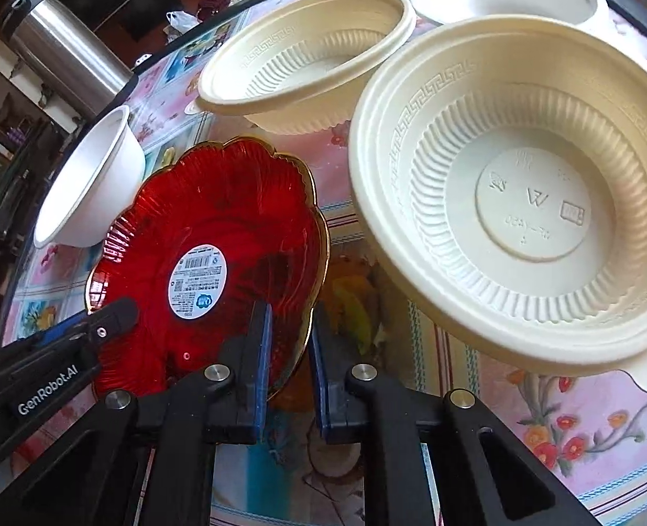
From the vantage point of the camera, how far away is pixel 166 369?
14.5 centimetres

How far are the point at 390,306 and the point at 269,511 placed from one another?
102 millimetres

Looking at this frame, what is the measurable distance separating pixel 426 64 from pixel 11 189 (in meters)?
1.928

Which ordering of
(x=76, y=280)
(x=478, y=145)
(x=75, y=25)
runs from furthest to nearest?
1. (x=75, y=25)
2. (x=76, y=280)
3. (x=478, y=145)

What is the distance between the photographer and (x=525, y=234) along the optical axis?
0.378 feet

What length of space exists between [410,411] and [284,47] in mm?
255

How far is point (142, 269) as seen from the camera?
0.173 metres

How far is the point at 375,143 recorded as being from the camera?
10.5 cm

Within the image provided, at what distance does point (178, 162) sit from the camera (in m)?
0.169

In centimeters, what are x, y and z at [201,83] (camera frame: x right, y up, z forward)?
(-7.5, 11.3, 17.0)

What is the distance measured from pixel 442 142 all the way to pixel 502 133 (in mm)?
34

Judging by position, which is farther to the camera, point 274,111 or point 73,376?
point 274,111

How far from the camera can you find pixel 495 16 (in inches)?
3.91

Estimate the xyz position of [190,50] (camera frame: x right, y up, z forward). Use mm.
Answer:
(-199, 327, 389)

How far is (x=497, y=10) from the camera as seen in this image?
159mm

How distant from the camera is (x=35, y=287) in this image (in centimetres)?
27.5

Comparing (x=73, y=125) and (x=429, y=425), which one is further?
(x=73, y=125)

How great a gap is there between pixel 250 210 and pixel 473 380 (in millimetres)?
131

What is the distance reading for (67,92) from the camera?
368 mm

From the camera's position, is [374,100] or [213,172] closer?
[374,100]

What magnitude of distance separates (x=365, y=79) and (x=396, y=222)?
91 mm

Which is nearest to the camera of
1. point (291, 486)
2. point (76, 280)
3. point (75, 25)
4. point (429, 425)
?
point (429, 425)

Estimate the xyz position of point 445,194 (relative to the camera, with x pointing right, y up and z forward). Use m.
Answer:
(0.055, 0.029, 0.136)
